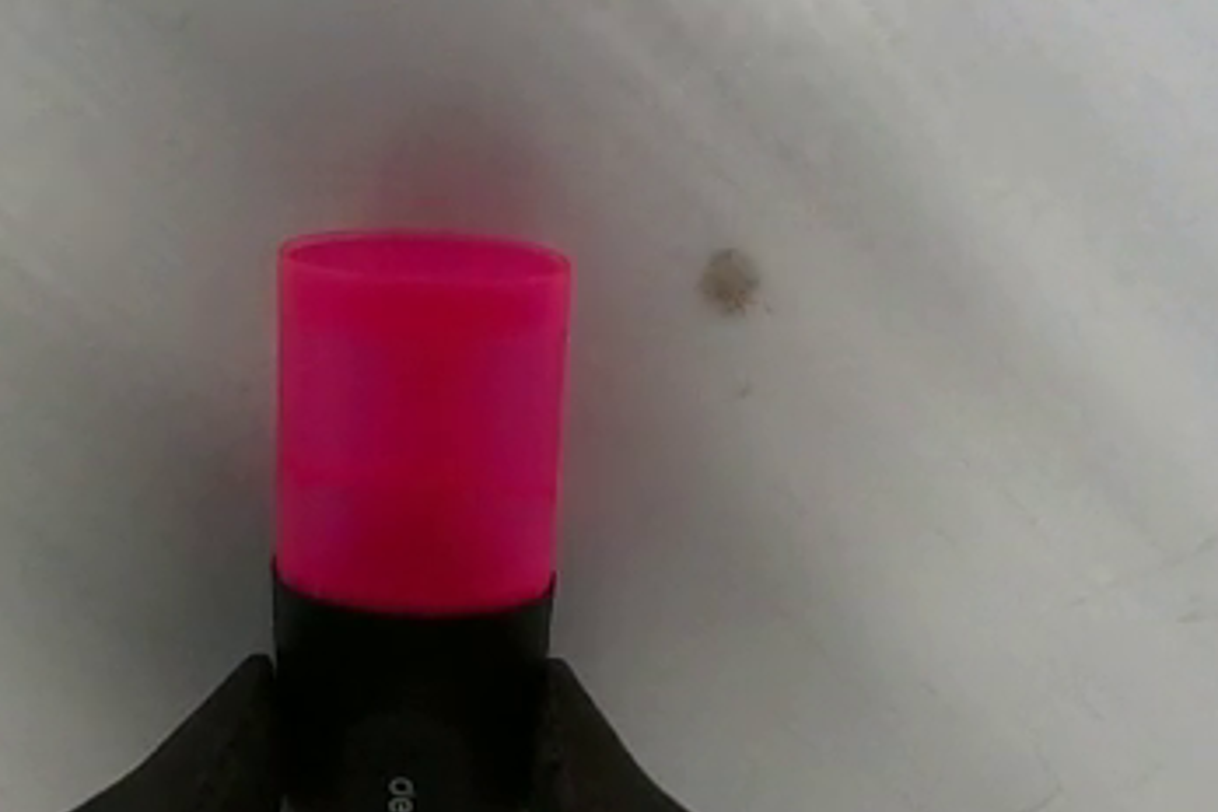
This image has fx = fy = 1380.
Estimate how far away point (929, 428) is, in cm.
13.9
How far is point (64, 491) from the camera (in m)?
0.14
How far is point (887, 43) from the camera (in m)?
0.12
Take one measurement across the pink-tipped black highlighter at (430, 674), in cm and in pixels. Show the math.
Actual size ≈ 2.6 cm
Opposite edges: (280, 672), (539, 677)
Size in pixels = √((539 - 280)² + (677 - 672)²) = 259 px
